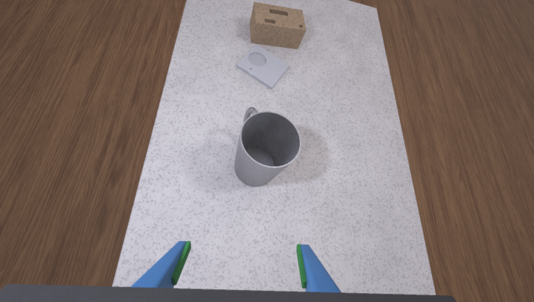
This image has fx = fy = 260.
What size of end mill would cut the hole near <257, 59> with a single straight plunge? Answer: 4.2 cm
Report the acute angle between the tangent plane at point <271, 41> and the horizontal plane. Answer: 90 degrees
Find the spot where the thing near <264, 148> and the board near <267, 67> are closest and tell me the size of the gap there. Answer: 13.6 cm
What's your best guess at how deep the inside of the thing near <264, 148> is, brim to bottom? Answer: 11.7 cm
